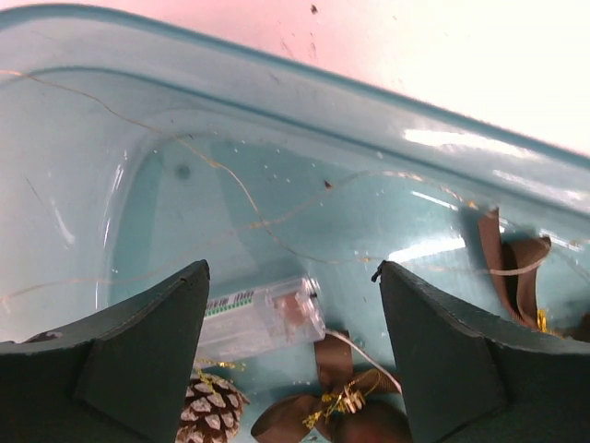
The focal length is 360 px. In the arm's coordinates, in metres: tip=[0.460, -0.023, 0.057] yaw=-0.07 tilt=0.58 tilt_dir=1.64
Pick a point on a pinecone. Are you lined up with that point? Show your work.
Pinecone: at (212, 414)
Where the gripper would land: (301, 235)
Offset right in the picture ~ -0.045 m
Offset up in the picture ~ -0.093 m
Picture right, in the arm's axes = (cos(yaw), sin(yaw)) = (cos(-0.07), sin(-0.07)) = (0.998, -0.070)
Picture up, in the arm's axes = (-sin(yaw), cos(yaw)) = (0.070, 0.998)
Move = offset right * picture right + offset up * picture up = -0.045 * (0.998, -0.070) + (-0.093) * (0.070, 0.998) = (-0.051, -0.090) m
Target = tip + move = (0.460, -0.023) + (-0.051, -0.090) = (0.409, -0.113) m
Distance to move = sqrt((-0.051)**2 + (-0.090)**2) = 0.103 m
Lined up (within 0.02 m)? 0.103 >= 0.02, so no
